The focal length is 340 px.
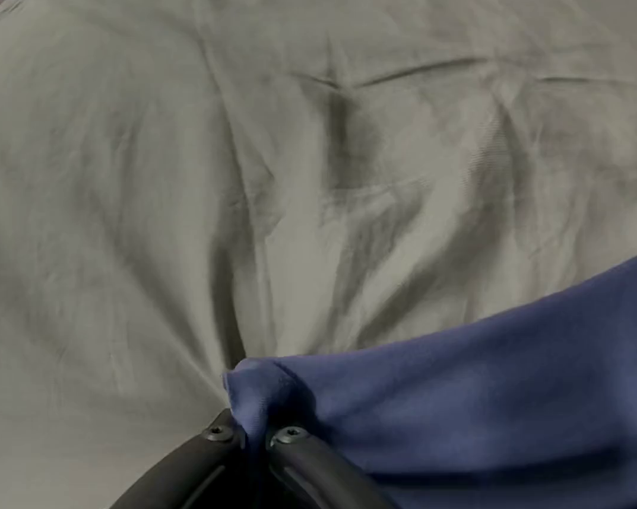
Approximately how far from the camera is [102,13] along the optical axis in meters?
0.186

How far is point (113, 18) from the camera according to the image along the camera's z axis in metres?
0.178

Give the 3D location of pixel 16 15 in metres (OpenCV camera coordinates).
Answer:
(-0.395, -0.347, 0.255)

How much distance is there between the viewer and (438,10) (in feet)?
0.516

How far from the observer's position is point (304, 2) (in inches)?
6.37

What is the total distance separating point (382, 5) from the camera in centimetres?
15.9

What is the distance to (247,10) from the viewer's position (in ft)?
0.529

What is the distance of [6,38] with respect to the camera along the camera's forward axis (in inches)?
8.54

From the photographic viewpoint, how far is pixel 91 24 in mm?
179

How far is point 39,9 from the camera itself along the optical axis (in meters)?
0.235
